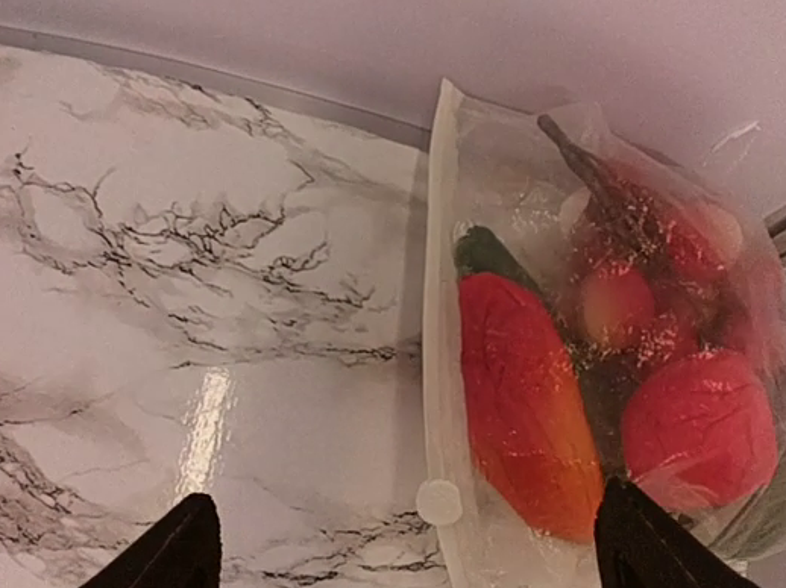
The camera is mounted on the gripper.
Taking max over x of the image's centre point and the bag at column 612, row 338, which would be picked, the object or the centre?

the object

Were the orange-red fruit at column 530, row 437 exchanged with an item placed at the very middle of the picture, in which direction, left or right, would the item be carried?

right

